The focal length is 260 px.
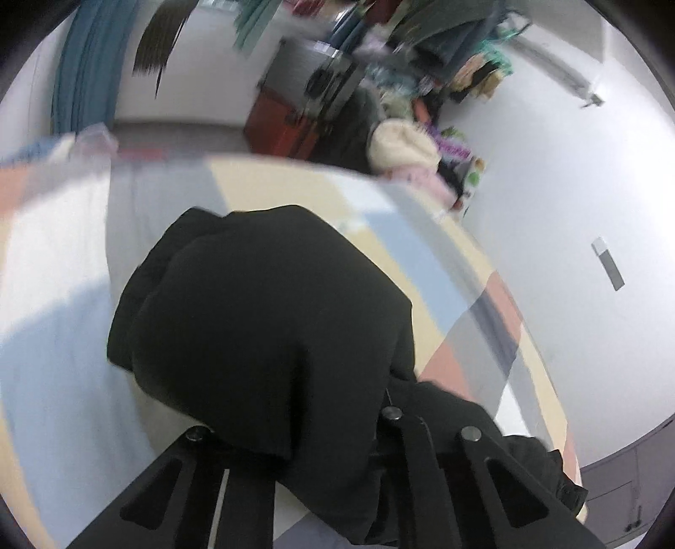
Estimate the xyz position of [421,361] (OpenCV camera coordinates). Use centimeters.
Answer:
(11.7, 8.9, 32.8)

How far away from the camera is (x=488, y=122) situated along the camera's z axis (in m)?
1.252

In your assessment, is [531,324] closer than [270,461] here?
No

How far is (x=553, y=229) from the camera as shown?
3.823 ft

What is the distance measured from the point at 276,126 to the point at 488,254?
158.0 cm

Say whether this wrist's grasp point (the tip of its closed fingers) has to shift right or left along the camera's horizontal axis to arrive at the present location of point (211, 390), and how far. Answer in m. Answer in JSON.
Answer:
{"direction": "left", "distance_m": 0.035}

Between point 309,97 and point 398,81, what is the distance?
62.8cm

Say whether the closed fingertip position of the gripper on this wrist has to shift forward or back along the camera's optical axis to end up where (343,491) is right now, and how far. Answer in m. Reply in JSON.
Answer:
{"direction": "back", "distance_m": 0.063}

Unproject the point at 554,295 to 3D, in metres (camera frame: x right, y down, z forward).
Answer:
(1.425, 0.004, 1.240)

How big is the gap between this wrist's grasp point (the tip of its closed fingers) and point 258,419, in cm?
6.7

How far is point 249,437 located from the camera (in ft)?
0.216

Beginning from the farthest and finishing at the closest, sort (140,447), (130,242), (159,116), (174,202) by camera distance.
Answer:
(159,116) > (174,202) > (130,242) > (140,447)

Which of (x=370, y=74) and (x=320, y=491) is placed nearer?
(x=320, y=491)

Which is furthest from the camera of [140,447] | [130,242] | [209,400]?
[130,242]

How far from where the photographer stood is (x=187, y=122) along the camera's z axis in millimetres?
1276

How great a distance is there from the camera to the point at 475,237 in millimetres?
1574

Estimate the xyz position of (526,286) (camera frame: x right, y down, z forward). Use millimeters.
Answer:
(1265, -60, 1379)

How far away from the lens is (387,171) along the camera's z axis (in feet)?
4.644

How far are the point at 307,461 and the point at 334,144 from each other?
1.630 metres

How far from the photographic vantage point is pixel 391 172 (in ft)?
4.614

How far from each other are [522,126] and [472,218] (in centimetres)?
80.0

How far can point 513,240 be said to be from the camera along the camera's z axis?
138.6cm

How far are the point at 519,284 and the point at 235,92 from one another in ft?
7.532

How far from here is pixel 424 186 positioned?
52.21 inches

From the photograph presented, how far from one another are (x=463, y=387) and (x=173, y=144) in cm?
172.0

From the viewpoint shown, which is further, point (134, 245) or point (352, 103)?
point (352, 103)

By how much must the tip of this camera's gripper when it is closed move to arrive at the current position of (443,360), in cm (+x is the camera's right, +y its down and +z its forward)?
(16.2, 6.3, 22.5)
